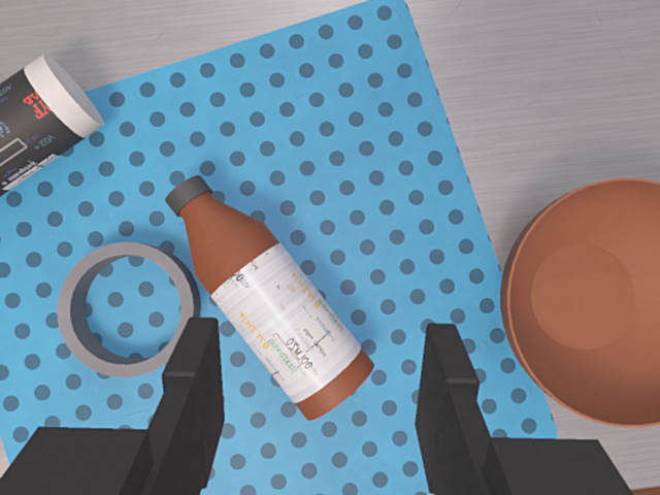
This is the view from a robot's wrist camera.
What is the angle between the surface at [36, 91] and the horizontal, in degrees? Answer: 4
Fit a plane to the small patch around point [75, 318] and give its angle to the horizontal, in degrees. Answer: 89
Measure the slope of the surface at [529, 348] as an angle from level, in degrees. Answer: 43
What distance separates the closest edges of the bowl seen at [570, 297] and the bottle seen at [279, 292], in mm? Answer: 89
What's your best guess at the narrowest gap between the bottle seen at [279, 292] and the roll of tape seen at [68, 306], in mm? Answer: 9
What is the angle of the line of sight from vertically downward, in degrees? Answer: 3
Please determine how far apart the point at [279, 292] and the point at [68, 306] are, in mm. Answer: 152
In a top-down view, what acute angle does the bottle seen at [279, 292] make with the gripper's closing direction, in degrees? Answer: 50
